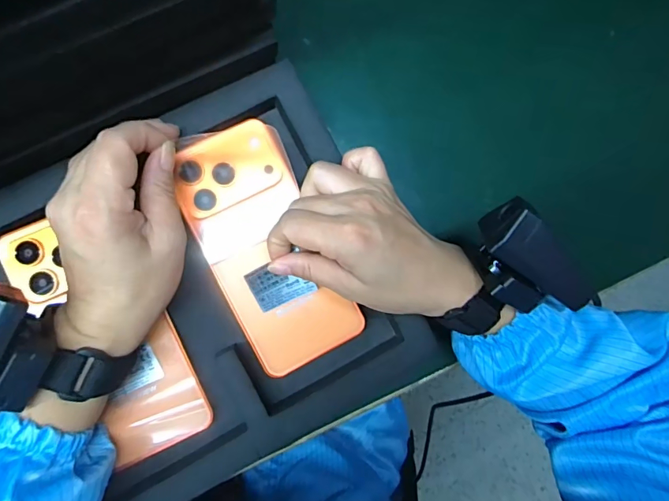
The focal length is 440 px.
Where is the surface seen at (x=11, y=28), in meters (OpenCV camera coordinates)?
(-0.113, -0.078, 0.153)

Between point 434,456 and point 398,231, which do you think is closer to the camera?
point 398,231

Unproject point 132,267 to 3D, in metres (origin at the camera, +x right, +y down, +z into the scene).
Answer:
(-0.102, 0.009, 0.222)

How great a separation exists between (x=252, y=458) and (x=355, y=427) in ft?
0.811

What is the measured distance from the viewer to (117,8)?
168mm

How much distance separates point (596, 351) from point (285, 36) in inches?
11.51

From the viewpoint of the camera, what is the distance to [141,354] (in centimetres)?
28.0

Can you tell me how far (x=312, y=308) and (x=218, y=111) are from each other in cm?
14.2

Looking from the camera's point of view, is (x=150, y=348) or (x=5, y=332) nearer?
(x=5, y=332)

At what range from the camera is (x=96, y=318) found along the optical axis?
228mm

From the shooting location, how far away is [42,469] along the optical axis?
0.217 metres

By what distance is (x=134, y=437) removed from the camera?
0.277 m

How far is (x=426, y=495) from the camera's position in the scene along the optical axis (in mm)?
1052

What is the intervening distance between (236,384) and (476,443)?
3.211ft

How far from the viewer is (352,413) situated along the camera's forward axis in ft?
1.068

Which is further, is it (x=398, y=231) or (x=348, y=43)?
(x=348, y=43)

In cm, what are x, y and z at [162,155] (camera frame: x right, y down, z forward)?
(-9.6, -5.3, 24.3)

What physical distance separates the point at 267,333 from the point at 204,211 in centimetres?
9.1

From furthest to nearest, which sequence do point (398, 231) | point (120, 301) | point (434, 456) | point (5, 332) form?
point (434, 456) → point (398, 231) → point (120, 301) → point (5, 332)

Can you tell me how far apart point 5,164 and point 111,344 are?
112 mm

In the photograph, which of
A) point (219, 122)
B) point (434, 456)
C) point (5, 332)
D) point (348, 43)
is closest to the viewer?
point (5, 332)

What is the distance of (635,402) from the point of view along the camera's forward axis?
267mm

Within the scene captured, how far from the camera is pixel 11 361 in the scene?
198 mm
